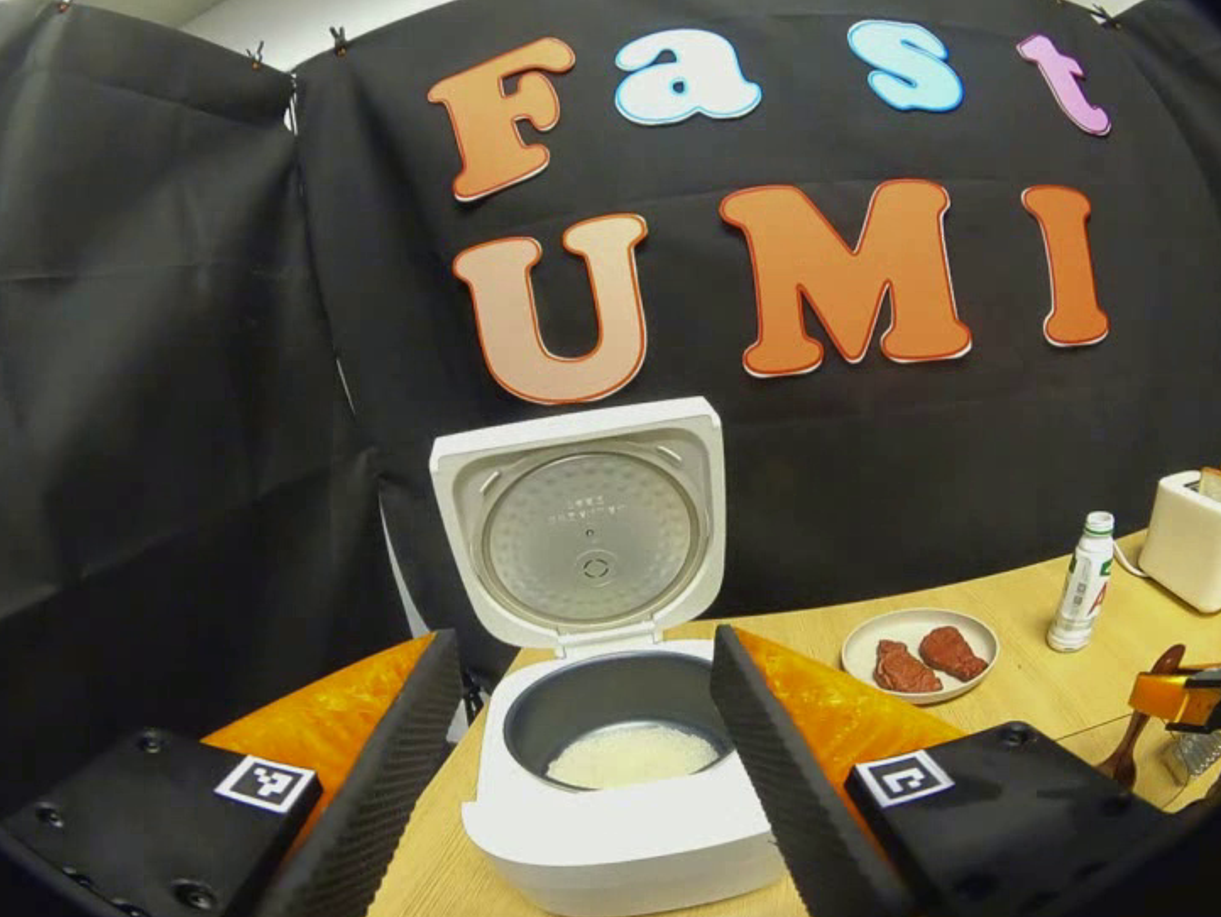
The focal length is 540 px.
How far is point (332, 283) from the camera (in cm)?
94.5
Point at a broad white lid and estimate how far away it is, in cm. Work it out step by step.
Position in the image: (580, 496)
Endpoints: (450, 544), (722, 511)
Size in pixels = √((722 − 450)² + (544 − 511)²) = 274 px
Actual size ≈ 23.4 cm
Distance = focal length × actual size / size in pixels = 540 × 23.4 / 274 = 46.1 cm
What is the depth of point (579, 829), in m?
0.24
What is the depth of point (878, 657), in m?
0.54
